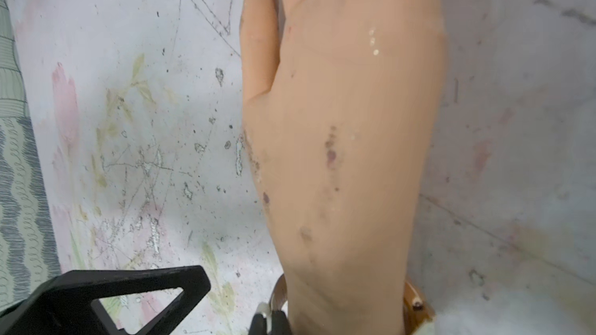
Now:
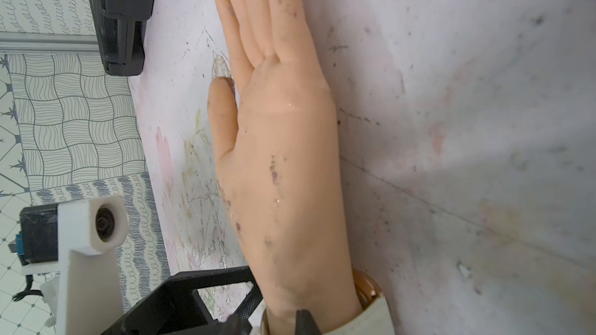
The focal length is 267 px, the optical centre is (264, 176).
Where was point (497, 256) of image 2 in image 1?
[515, 269]
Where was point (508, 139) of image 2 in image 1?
[557, 170]
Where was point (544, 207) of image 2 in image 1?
[573, 234]
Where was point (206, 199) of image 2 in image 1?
[136, 168]
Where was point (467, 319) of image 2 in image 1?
[467, 320]
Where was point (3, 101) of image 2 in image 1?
out of view
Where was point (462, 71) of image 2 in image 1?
[529, 96]
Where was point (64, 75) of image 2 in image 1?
out of view
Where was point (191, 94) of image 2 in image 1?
[131, 33]
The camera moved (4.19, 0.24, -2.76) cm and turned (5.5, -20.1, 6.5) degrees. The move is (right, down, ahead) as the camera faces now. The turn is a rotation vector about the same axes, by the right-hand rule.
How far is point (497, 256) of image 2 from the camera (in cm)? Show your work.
Same point in image 1: (515, 269)
Lens distortion: small
Without the rotation = (515, 269) rotated by (-5.5, 20.1, -6.5) degrees = (845, 314)
Parallax in x = 845 − 497 = 348 px
Pixels from centre = 845 − 264 = 581 px
Depth = (focal length × move right − pixels from centre × move ahead) / parallax = (267 × 4.19 − 581 × (-2.76)) / 348 = (1118.73 − (-1603.56)) / 348 = 2722.29 / 348 = 7.8 cm
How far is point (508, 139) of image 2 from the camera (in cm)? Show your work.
Same point in image 1: (557, 170)
Lens distortion: small
Without the rotation = (557, 170) rotated by (-5.5, 20.1, -6.5) degrees = (908, 135)
Parallax in x = 908 − 508 = 400 px
Pixels from centre = 908 − 264 = 644 px
Depth = (focal length × move right − pixels from centre × move ahead) / parallax = (267 × 4.19 − 644 × (-2.76)) / 400 = (1118.73 − (-1777.44)) / 400 = 2896.17 / 400 = 7.2 cm
